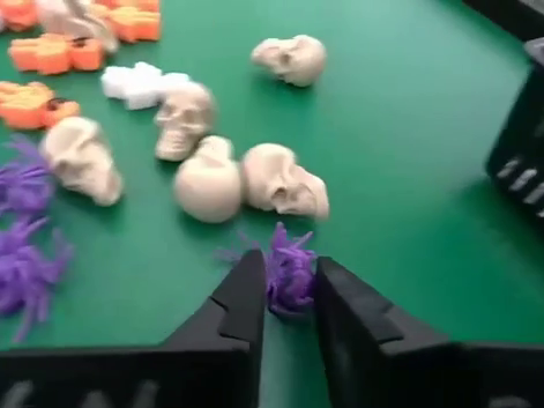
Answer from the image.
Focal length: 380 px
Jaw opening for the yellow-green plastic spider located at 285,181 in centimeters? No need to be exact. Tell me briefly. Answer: I can't see the yellow-green plastic spider here.
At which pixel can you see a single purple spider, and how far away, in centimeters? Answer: 284,251, 12 centimetres
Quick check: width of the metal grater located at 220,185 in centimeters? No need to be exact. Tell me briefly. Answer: The camera can't see the metal grater from here.
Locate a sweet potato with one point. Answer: This image doesn't seem to have a sweet potato in it.
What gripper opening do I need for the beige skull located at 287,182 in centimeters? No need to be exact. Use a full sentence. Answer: From the image, the width of the beige skull located at 287,182 is estimated at 3 centimetres.
